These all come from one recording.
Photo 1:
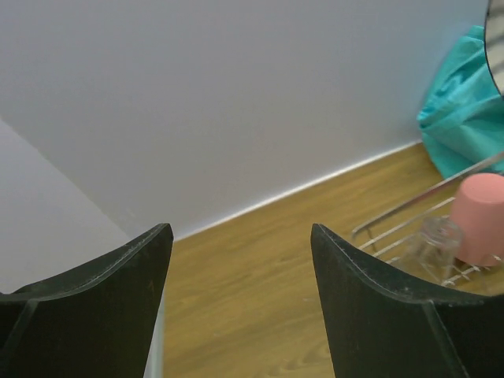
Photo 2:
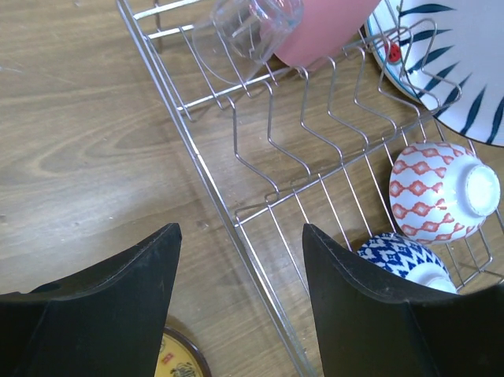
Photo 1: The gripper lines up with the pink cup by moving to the right.
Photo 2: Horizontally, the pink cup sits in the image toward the right.
